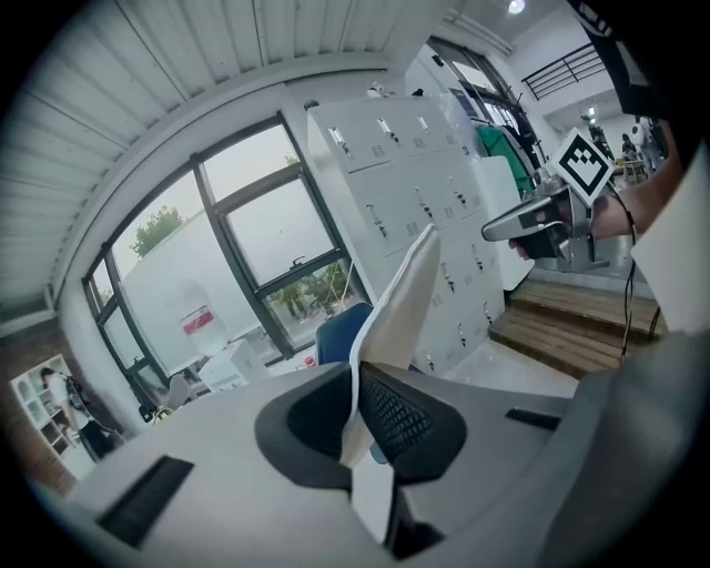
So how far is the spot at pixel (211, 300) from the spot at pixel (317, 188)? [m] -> Around 1.472 m.
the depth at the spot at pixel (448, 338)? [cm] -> I'd say 103.7 cm.
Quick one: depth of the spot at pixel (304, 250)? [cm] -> Estimated at 148.4 cm.
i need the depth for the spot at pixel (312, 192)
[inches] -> The camera is 55.3 in from the spot at pixel (312, 192).
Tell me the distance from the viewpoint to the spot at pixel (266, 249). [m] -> Looks like 1.398 m.
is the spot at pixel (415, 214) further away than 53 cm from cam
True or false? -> true
